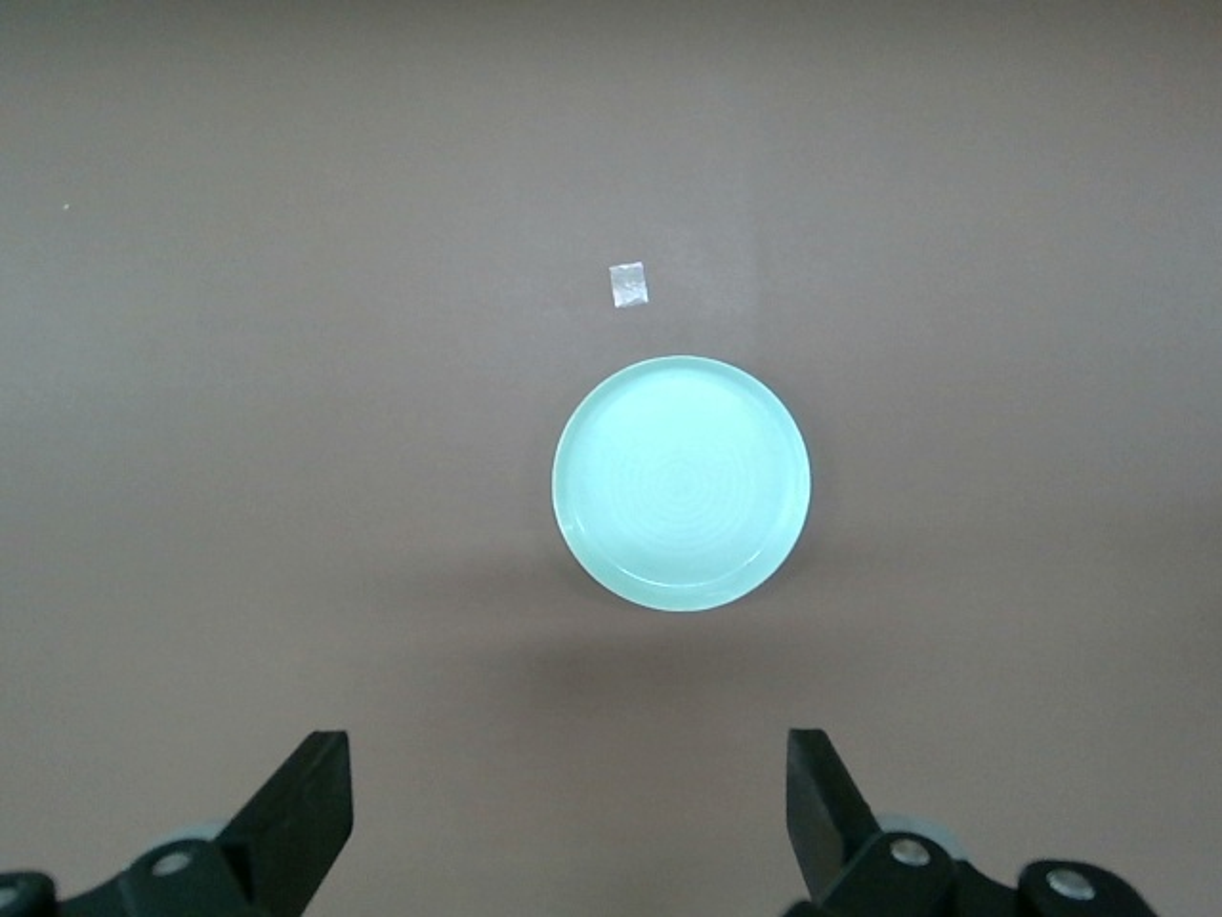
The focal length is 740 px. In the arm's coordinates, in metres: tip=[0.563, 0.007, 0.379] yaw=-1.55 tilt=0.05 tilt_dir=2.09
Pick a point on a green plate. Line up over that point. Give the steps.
Green plate: at (680, 472)
Where the gripper would land: (627, 493)
Offset right in the image ≈ 0.039 m
Offset up in the image ≈ 0.013 m
Image right, in the arm's axes = (cos(yaw), sin(yaw)) = (cos(-1.55), sin(-1.55)) = (0.021, -1.000)
Image up, in the arm's axes = (-sin(yaw), cos(yaw)) = (1.000, 0.021)
Move = offset right × image right + offset up × image up = 0.039 × (0.021, -1.000) + 0.013 × (1.000, 0.021) = (0.014, -0.039) m
New position = tip + move = (0.563, 0.007) + (0.014, -0.039) = (0.577, -0.032) m
Length of the move = √(0.014² + (-0.039)²) = 0.041 m
Lined up to begin with (within 0.02 m)? 0.041 ≥ 0.02, so no
